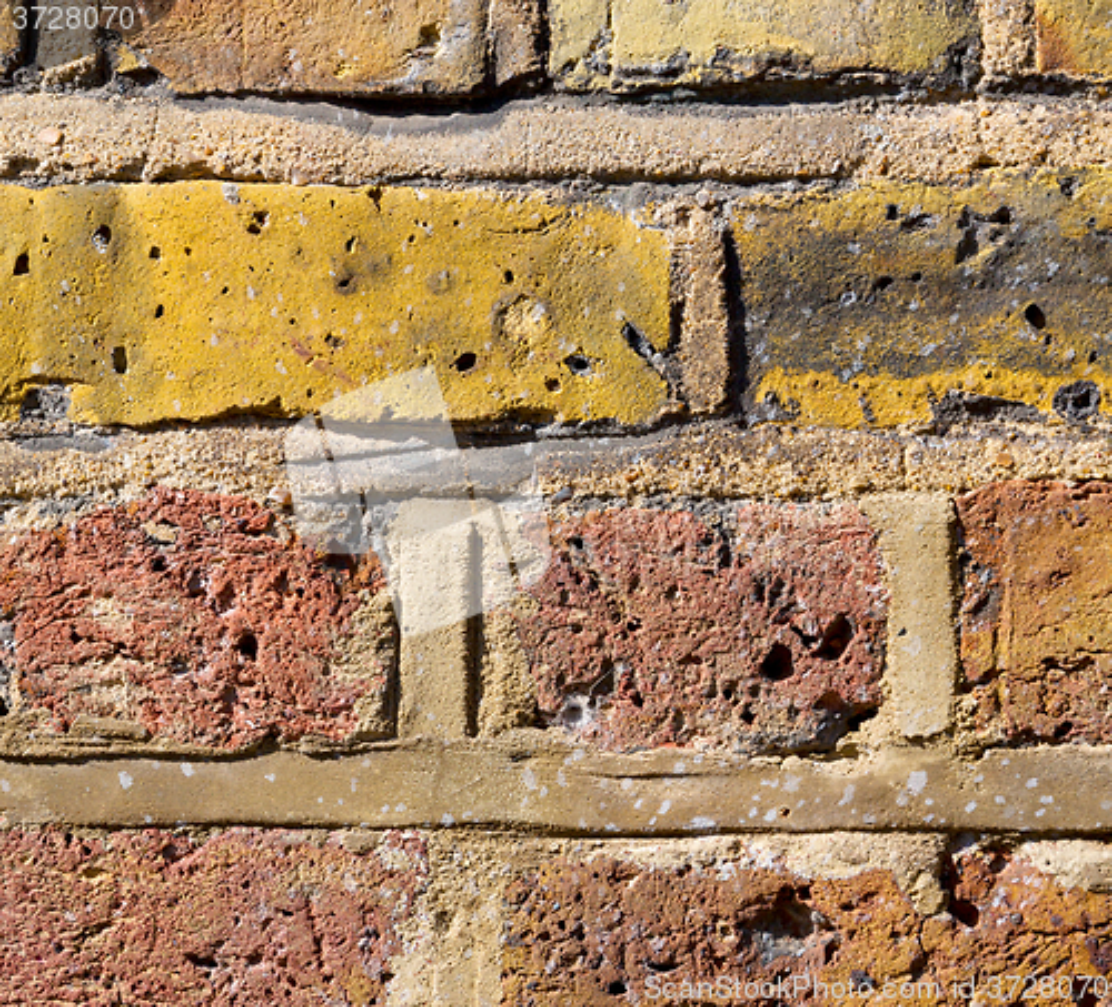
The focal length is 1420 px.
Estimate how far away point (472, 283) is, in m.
0.405
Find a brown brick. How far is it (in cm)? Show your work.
Location: (710, 625)
Edges: (523, 634), (884, 616)
Apparent size = √((884 − 523)² + (634 − 616)²) = 361 px
Physical size ≈ 10.2 cm
Depth = focal length × physical size ÷ apparent size = 1420 × 10.2 ÷ 361 = 40.1 cm
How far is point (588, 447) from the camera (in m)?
0.405
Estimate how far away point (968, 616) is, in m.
0.399
